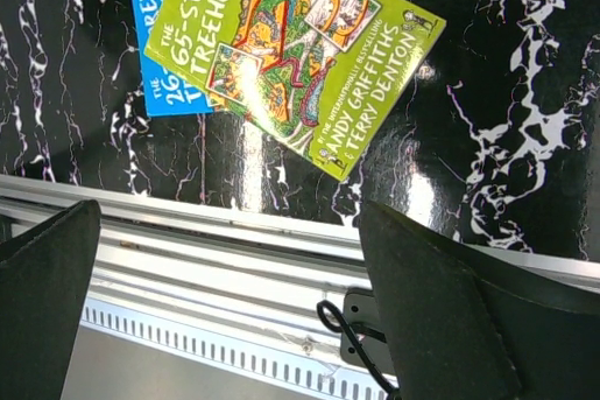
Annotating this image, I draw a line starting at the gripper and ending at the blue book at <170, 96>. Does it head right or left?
left

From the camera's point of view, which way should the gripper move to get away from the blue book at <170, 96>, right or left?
right

